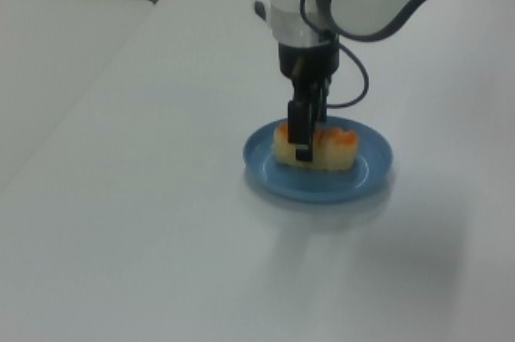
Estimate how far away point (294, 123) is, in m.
1.185
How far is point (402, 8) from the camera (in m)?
0.981
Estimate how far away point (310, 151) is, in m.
1.233
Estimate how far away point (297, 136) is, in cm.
120.3
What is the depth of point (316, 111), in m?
1.207
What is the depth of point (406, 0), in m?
0.975
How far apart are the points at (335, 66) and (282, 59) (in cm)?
6.6
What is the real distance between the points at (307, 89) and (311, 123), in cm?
4.8
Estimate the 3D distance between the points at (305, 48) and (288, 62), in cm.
3.0
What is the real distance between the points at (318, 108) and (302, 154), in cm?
6.5
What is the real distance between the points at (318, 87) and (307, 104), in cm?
5.4
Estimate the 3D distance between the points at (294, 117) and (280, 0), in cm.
14.8
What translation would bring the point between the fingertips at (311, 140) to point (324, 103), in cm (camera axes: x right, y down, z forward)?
1.8, -5.1, 0.7
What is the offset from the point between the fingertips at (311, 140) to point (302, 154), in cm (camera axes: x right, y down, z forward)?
-2.1, 2.2, -5.0
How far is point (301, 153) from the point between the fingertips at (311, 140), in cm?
5.9
